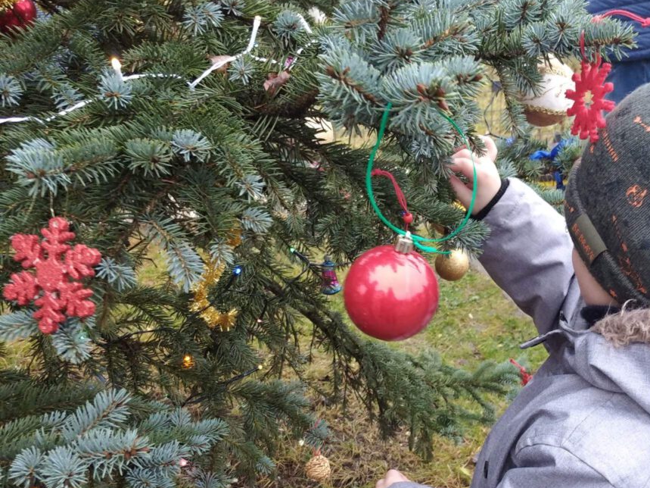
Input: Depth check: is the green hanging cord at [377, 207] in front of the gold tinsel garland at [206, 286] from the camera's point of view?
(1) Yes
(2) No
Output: 1
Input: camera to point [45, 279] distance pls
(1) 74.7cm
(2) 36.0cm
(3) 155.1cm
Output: 1
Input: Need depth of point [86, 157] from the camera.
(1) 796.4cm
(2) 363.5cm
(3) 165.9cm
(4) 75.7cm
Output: 4
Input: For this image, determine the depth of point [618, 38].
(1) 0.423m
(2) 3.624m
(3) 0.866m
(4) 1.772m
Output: 3
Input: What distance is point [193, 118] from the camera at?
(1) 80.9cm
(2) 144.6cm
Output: 1
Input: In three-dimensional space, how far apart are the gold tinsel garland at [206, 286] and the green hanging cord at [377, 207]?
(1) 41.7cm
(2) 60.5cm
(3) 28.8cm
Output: 1
